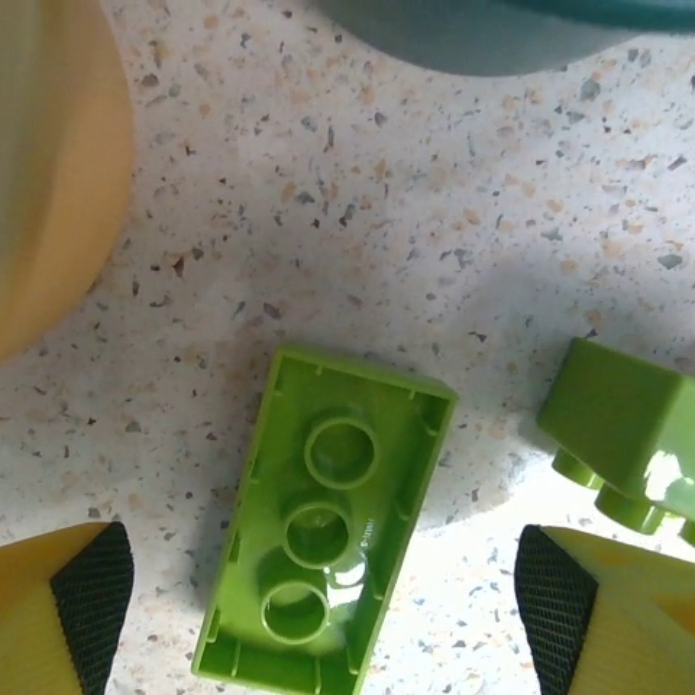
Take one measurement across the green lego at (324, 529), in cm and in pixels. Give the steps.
Real size ~ 3.1 cm
Opposite edges: (237, 506), (405, 551)
Size in pixels = sqrt((405 - 237)**2 + (551 - 506)**2) = 174 px
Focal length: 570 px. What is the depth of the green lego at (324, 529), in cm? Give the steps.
Depth = focal length * real size / size in pixels = 570 * 3.1 / 174 = 10.2 cm
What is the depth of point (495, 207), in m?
0.102
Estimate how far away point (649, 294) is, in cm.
10.6
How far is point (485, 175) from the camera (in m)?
0.101
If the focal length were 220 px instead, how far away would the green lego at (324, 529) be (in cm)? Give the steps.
Depth = focal length * real size / size in pixels = 220 * 3.1 / 174 = 3.9 cm
